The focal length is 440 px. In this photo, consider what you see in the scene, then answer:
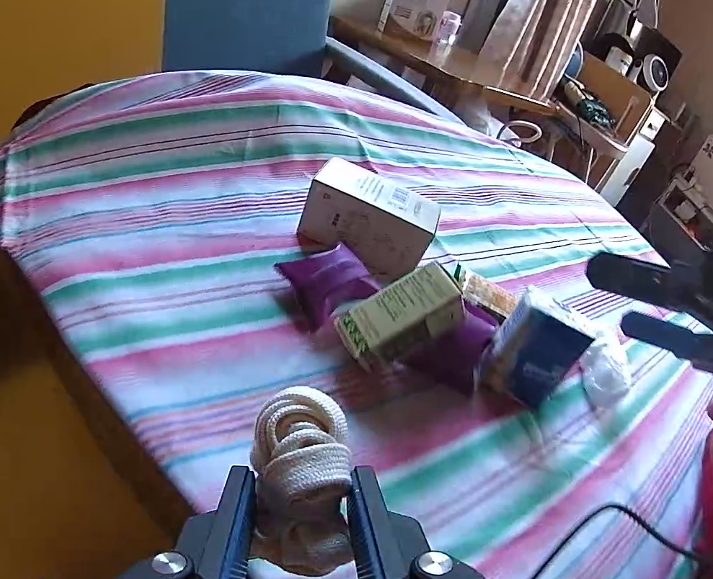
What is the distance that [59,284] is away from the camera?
236 mm

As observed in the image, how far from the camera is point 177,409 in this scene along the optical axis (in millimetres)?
205

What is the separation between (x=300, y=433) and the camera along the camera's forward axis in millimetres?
113

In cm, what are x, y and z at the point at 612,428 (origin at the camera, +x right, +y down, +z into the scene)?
(21.3, 10.2, 30.6)

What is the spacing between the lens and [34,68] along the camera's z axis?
1.880 feet

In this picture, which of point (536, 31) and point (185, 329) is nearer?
point (185, 329)

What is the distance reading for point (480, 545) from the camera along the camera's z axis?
203 mm

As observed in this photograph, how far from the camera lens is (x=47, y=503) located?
0.478 ft

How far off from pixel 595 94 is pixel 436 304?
7.178 feet

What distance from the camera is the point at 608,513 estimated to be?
24.4 centimetres

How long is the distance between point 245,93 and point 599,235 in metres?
0.51

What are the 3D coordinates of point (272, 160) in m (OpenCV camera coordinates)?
(-0.075, -0.122, 0.399)

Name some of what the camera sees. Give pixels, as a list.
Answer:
- rope [302,446]

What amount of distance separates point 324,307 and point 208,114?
0.24 meters

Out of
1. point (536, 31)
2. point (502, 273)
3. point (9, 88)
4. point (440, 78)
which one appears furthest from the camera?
point (536, 31)

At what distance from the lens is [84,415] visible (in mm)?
180

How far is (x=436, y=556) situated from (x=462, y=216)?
1.364ft

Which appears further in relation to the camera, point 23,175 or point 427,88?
point 427,88
